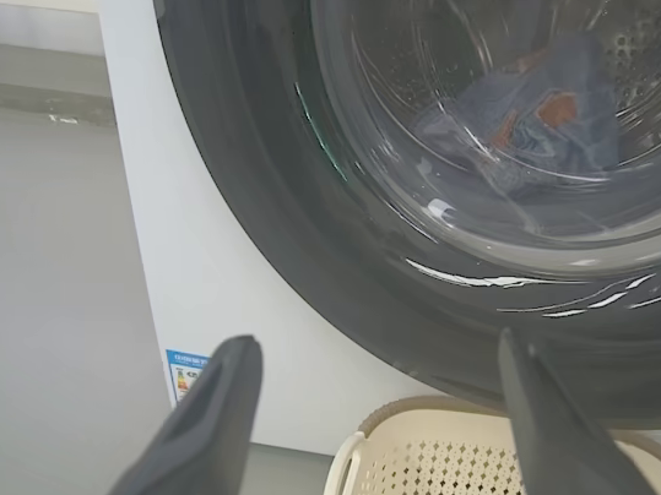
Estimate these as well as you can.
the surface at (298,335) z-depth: 54.5cm
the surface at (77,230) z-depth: 106.0cm
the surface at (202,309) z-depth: 55.5cm
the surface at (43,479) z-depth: 63.6cm
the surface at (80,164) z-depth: 127.4cm
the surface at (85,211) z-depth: 111.8cm
